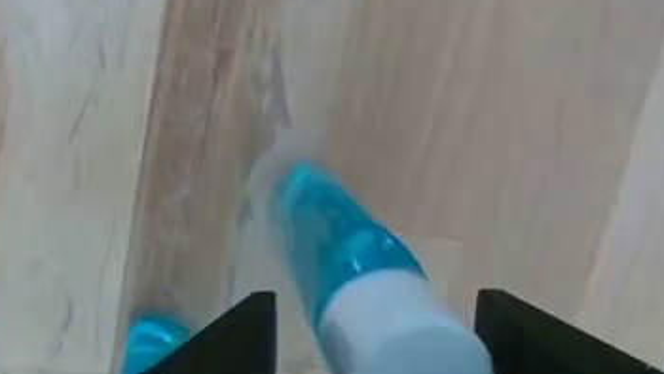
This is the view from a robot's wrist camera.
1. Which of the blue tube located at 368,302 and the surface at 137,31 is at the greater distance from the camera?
surface at 137,31
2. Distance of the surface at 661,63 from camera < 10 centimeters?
Nope.
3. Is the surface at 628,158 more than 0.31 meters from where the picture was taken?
Nope.
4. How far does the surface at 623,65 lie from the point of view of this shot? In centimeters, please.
19.1
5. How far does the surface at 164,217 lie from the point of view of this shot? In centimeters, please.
17.2
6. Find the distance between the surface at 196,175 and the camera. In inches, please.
6.8
